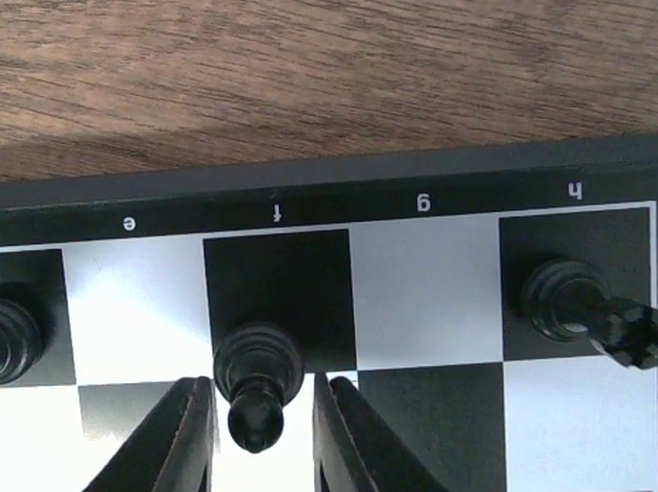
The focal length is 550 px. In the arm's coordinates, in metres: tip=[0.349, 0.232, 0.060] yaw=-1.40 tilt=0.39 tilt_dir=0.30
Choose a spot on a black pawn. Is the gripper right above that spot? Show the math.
Black pawn: at (259, 366)
Spot straight below the gripper: (261, 409)
Error right in the image ≈ 0.000 m
Error up in the image ≈ 0.003 m
Image right, in the arm's axes = (cos(yaw), sin(yaw)) = (cos(-1.40), sin(-1.40)) = (0.170, -0.985)
Image up, in the arm's axes = (-sin(yaw), cos(yaw)) = (0.985, 0.170)
Move = error right · image right + error up · image up = 0.000 · (0.170, -0.985) + 0.003 · (0.985, 0.170) = (0.003, 0.001) m
New position = tip + move = (0.349, 0.232) + (0.003, 0.001) = (0.352, 0.233) m
Distance to move = √(0.003² + 0.001²) = 0.003 m
Lined up (within 0.02 m)? 0.003 < 0.02, so yes
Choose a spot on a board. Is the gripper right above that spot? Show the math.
Board: at (391, 260)
Spot straight below the gripper: (261, 409)
Error right in the image ≈ 0.027 m
Error up in the image ≈ 0.023 m
Image right, in the arm's axes = (cos(yaw), sin(yaw)) = (cos(-1.40), sin(-1.40)) = (0.170, -0.985)
Image up, in the arm's axes = (-sin(yaw), cos(yaw)) = (0.985, 0.170)
Move = error right · image right + error up · image up = 0.027 · (0.170, -0.985) + 0.023 · (0.985, 0.170) = (0.027, -0.023) m
New position = tip + move = (0.349, 0.232) + (0.027, -0.023) = (0.376, 0.209) m
Distance to move = √(0.027² + (-0.023)²) = 0.035 m
Lined up (within 0.02 m)? 0.035 ≥ 0.02, so no
